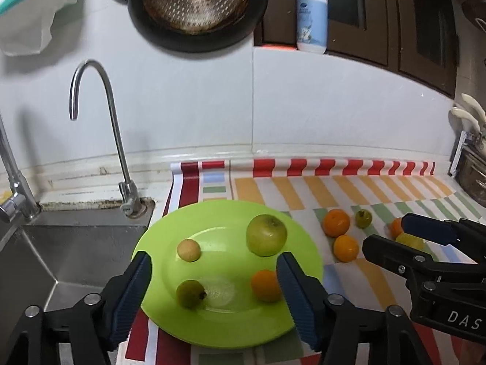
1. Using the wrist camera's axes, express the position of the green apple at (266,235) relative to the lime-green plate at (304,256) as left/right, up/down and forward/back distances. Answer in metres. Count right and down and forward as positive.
(-0.050, -0.028, -0.004)
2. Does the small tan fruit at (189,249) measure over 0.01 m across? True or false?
true
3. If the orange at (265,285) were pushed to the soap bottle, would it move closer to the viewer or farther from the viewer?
farther
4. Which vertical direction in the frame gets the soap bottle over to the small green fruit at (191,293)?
down
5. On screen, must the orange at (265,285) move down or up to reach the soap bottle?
up
